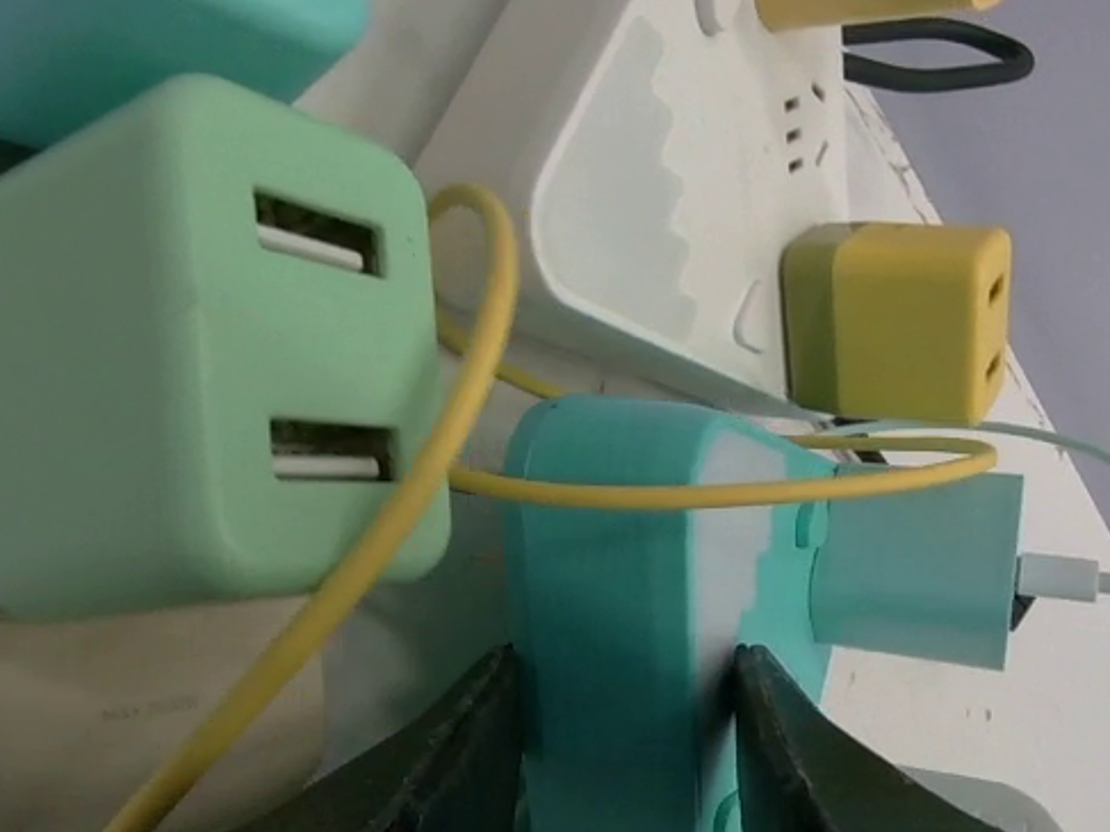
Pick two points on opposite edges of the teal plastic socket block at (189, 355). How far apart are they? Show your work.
True size: about 3.9 cm
Edge pixels: (189, 78), (189, 602)
Size in the image = 602 - 78 = 524 px
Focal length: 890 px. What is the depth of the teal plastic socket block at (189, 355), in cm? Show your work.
Distance = focal length * true size / size in the image = 890 * 3.9 / 524 = 6.6 cm
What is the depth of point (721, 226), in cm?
17.6
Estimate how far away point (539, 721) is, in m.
0.111
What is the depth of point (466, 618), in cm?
17.0
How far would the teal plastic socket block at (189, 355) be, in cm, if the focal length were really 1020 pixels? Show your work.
Distance = focal length * true size / size in the image = 1020 * 3.9 / 524 = 7.6 cm
